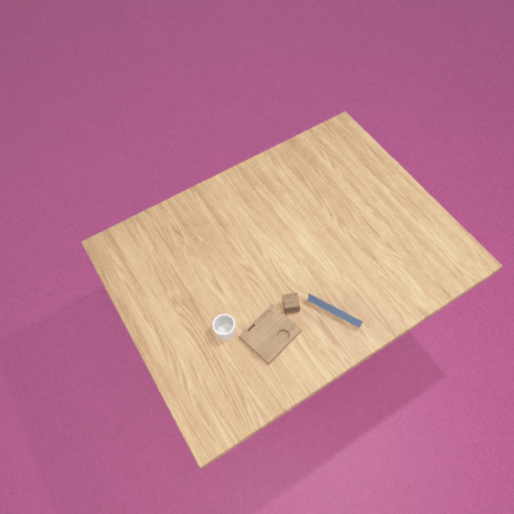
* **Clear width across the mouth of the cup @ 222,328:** 50 millimeters
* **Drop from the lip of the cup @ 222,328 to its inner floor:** 46 millimeters
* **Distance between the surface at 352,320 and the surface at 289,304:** 164 millimeters
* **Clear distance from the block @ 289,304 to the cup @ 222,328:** 130 millimeters
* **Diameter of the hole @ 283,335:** 31 millimeters
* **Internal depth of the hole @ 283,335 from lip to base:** 11 millimeters
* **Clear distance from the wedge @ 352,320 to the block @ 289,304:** 27 millimeters
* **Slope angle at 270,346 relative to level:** 0 deg
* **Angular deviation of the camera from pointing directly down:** 31 deg
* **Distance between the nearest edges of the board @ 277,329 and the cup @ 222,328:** 13 millimeters
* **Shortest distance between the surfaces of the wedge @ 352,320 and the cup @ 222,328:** 200 millimeters
